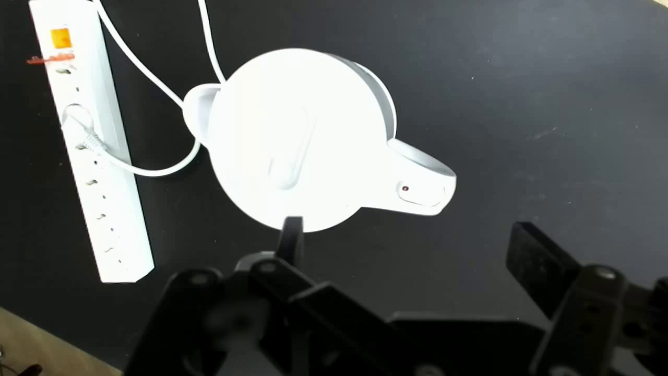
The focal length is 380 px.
### Q: distance between the electric kettle near (292, 136) and point (523, 97)? Round it.
Roughly 0.27 m in a straight line.

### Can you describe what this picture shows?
A white electric kettle, seen from above, stands on a black table beside a white power strip, with a dark gripper in the foreground.

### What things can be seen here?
White kettle, power strip, white cable, black table, gripper

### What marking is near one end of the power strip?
A reddish-orange streak

